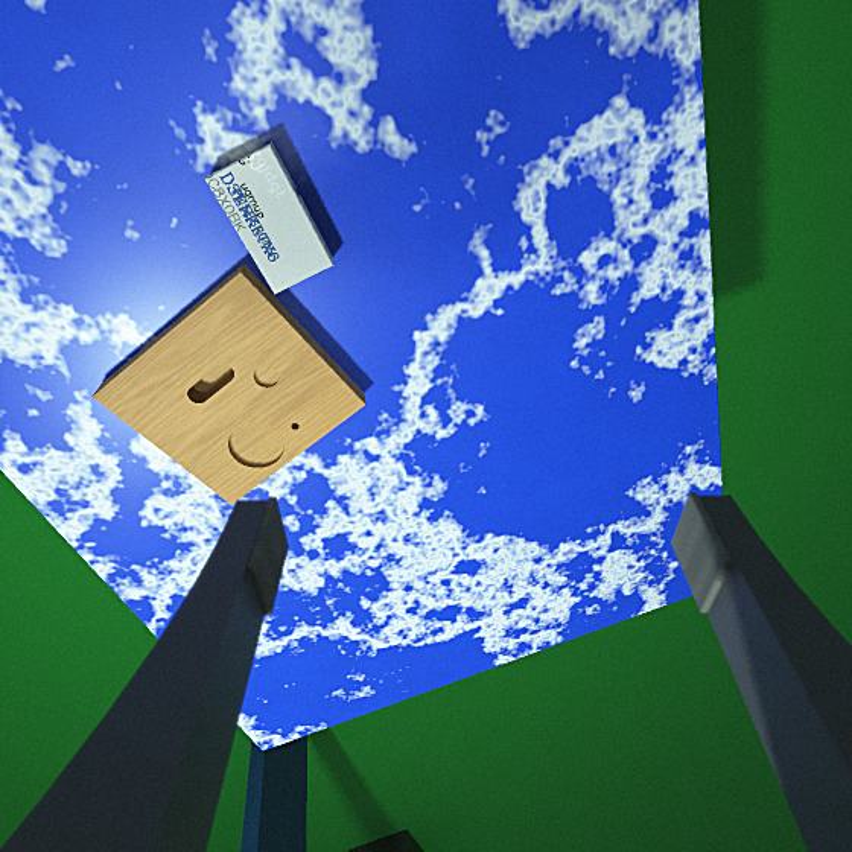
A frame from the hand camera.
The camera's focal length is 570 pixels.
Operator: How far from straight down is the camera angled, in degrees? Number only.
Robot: 32
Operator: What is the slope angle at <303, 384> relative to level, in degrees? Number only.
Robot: 0
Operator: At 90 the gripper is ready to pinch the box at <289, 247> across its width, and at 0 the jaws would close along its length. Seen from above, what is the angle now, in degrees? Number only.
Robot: 68
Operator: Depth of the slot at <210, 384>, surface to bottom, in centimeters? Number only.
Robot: 2
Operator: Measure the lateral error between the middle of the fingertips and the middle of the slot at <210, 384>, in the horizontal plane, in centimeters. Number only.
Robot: 15
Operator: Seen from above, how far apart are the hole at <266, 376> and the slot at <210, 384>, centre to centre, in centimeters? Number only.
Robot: 4
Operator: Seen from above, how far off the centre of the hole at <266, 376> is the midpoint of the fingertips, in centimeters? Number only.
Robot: 12
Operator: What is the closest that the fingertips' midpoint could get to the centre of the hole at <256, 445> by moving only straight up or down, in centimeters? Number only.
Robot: 17
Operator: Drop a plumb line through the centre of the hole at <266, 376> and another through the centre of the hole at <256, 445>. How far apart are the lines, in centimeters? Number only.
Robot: 6
